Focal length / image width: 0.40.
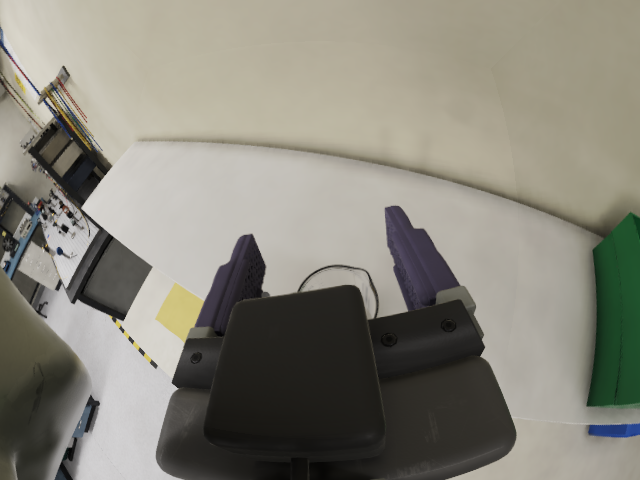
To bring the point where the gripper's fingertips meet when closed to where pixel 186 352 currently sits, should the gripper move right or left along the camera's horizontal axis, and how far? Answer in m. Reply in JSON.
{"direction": "left", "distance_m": 0.047}

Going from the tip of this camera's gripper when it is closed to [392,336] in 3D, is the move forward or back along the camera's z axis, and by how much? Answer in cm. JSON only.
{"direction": "back", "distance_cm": 9.4}

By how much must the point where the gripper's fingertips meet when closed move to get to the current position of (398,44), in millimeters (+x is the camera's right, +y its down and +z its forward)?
(91, -228, 66)

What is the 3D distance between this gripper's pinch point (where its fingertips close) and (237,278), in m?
0.060

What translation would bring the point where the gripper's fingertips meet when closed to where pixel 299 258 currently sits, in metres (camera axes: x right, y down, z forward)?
(-0.028, 0.026, 0.181)

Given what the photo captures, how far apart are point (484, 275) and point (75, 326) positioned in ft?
12.221

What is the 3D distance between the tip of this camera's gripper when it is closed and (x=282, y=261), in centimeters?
19.3

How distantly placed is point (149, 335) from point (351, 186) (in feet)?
3.052

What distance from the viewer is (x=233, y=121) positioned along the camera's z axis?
46.2 cm

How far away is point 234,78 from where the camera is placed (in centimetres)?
36.0

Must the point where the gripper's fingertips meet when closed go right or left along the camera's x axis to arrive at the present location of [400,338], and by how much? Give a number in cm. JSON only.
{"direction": "right", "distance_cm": 2.1}

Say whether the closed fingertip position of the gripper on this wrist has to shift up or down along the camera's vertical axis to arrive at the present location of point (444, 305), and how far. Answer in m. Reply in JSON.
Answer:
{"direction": "down", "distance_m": 0.021}

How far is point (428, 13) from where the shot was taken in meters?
0.175

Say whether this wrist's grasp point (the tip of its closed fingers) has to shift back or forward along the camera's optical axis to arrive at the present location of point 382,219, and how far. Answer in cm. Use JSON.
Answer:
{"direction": "forward", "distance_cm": 19.0}

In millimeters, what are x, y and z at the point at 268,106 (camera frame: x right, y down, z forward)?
(-90, -234, 395)

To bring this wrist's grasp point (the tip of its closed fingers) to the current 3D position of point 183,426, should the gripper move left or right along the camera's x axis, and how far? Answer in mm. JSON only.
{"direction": "left", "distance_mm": 38}

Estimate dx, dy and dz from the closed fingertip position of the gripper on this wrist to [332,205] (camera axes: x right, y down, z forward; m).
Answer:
(0.018, -0.051, 0.218)

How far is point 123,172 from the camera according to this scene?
0.605 m

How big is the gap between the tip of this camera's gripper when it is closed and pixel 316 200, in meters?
0.236

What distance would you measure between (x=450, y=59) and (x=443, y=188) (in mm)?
198
